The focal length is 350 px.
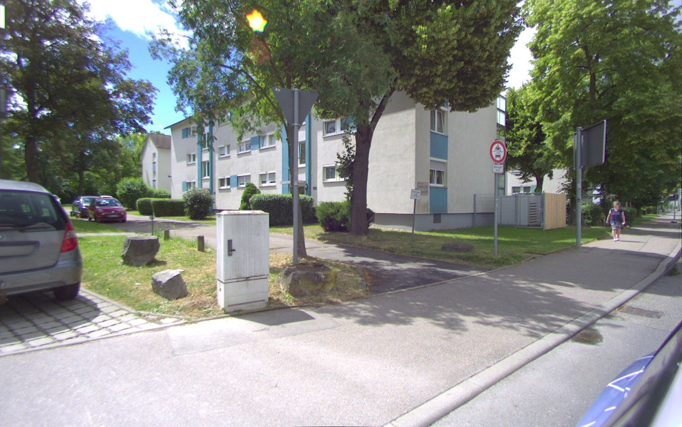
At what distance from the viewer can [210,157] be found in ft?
104

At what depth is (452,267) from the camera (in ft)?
26.9

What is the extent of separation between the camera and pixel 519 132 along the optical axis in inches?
1260

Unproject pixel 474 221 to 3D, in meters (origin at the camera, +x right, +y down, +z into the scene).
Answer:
(8.20, 0.70, 21.02)

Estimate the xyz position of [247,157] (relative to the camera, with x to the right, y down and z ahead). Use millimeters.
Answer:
(-6899, -3864, 27347)

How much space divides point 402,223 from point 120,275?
13.1 metres

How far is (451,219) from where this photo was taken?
19071 millimetres

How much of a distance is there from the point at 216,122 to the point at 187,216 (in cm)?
1963

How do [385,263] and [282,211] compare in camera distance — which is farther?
[282,211]

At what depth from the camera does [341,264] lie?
25.0 feet

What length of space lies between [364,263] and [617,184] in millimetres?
33552

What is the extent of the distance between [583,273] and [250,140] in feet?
77.8

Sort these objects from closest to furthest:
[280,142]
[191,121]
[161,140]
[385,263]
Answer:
[191,121] → [385,263] → [280,142] → [161,140]

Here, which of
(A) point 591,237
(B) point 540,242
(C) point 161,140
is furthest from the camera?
(C) point 161,140

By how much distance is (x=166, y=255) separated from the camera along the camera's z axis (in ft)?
25.8

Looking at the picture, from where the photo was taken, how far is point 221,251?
4528 millimetres

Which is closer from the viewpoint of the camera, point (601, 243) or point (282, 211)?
point (601, 243)

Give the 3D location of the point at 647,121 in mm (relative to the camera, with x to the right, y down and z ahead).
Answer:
(16350, -4435, 18555)

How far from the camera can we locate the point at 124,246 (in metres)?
7.05

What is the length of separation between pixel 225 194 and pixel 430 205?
1908cm

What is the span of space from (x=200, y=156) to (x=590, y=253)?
31.1m

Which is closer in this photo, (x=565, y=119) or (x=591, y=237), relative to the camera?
(x=591, y=237)

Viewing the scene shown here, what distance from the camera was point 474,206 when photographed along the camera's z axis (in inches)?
817
